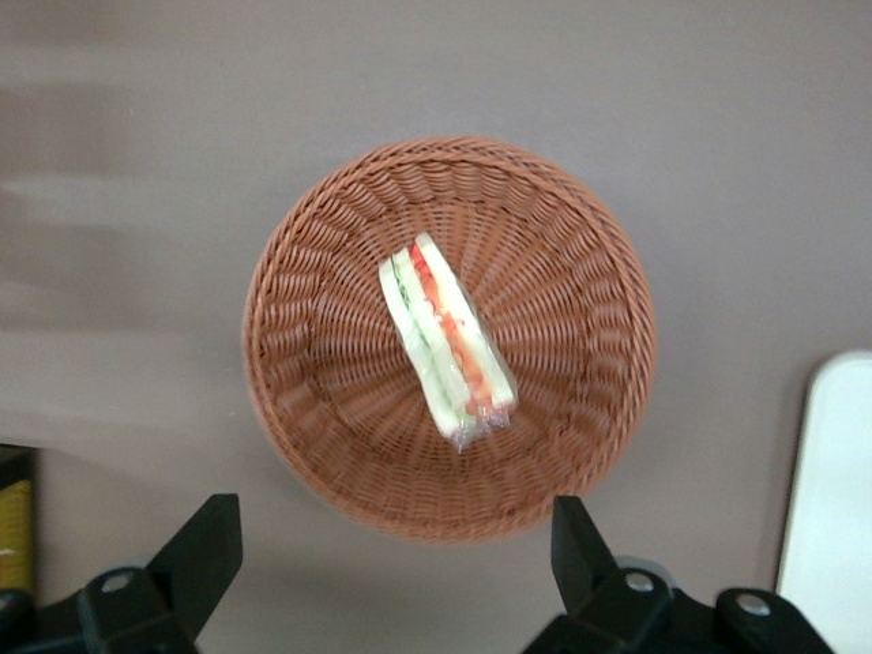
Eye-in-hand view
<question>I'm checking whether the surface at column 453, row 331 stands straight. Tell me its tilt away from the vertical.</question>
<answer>53 degrees.</answer>
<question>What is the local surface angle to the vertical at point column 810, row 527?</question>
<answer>90 degrees.</answer>
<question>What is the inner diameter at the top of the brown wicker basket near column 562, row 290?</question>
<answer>274 mm.</answer>
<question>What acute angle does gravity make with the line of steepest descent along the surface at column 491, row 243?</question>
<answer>87 degrees.</answer>
